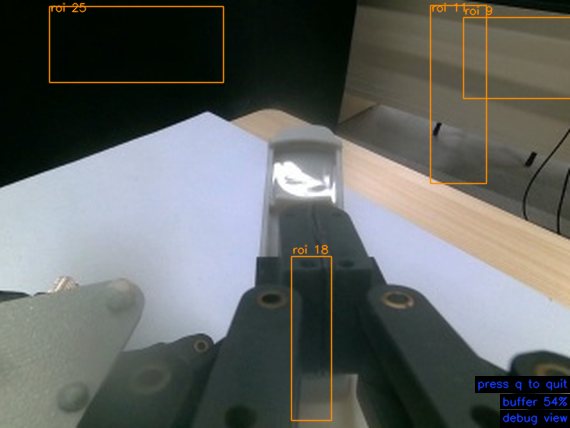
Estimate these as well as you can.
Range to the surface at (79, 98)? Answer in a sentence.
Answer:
The camera is separated from the surface at (79, 98) by 0.657 m.
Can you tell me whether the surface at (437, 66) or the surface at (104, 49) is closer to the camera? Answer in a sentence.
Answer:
The surface at (437, 66) and the surface at (104, 49) differ in depth, and the closer of them is the surface at (104, 49).
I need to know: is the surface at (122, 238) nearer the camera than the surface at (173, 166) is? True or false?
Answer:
True
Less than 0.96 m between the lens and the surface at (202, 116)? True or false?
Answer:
True
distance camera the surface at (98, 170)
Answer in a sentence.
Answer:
The camera sees the surface at (98, 170) at a depth of 0.378 m.
